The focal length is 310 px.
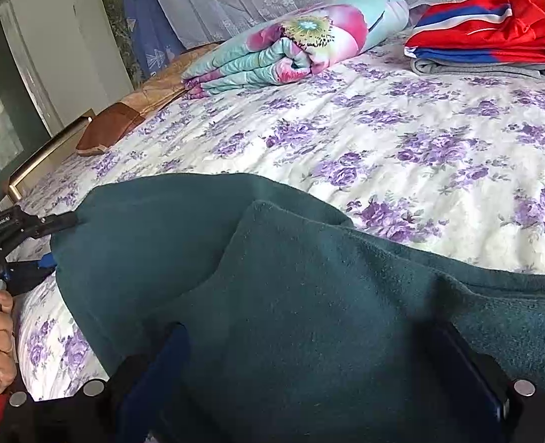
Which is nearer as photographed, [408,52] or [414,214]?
[414,214]

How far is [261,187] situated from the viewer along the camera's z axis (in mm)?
227

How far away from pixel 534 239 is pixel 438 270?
0.062 metres

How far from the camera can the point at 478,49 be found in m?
0.297

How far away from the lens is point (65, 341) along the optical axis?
0.196m

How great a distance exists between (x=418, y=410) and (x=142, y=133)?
2.155ft

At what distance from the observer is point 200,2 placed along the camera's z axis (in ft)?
2.960

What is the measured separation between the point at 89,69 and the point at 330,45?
5.217ft

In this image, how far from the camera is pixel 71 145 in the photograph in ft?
4.471

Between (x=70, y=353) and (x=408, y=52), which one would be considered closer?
(x=70, y=353)

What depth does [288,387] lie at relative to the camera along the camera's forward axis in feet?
0.362

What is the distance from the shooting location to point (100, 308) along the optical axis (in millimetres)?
197

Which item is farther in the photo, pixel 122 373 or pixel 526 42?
pixel 526 42

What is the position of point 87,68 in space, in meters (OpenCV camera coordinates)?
(-1.073, -0.867, 1.366)

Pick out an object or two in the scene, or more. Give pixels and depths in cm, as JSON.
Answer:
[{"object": "rolled floral quilt", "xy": [299, 41], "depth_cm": 43.7}, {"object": "brown pillow", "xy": [108, 127], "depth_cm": 71.5}, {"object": "pants", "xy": [334, 323], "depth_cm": 12.4}]

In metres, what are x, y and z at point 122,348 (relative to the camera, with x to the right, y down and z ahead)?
(-0.096, 0.077, 0.165)

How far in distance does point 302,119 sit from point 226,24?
0.865 m

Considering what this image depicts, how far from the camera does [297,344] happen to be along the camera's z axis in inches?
4.84
